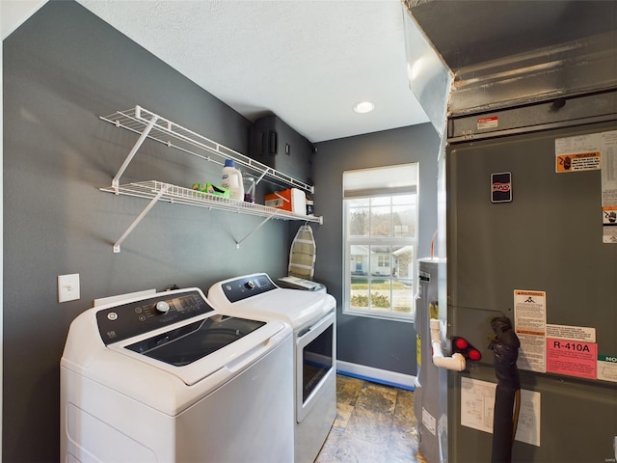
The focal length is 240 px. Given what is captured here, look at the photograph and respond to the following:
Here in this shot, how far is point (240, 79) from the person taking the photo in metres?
1.63

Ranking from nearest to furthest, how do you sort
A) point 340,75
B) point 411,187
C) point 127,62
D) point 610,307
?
point 610,307, point 127,62, point 340,75, point 411,187

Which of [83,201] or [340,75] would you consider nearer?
[83,201]

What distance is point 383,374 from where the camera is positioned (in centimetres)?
240

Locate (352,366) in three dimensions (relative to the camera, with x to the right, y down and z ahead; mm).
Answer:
(456, 1397, 2531)

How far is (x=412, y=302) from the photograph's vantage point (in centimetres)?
238

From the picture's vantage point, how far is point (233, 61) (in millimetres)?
1459

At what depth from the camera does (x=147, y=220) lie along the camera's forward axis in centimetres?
137

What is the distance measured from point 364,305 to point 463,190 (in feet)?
6.72

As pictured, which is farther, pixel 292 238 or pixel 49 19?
pixel 292 238

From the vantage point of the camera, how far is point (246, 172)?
6.79 feet

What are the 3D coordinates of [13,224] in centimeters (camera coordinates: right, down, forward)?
(-112, -3, 93)

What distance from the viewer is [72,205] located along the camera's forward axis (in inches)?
42.8

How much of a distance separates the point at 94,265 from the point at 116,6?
3.95 ft

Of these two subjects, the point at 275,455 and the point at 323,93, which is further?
the point at 323,93

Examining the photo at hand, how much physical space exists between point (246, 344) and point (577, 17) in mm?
1493

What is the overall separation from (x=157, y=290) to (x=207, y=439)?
0.89 meters

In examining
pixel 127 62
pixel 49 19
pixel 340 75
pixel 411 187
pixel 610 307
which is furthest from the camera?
pixel 411 187

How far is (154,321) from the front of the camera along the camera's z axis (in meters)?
1.18

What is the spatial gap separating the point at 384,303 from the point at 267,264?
1.25 m

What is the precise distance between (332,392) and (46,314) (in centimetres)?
176

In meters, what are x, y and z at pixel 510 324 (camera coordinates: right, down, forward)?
(0.58, 0.27, 0.69)

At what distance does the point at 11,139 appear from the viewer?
3.02 feet
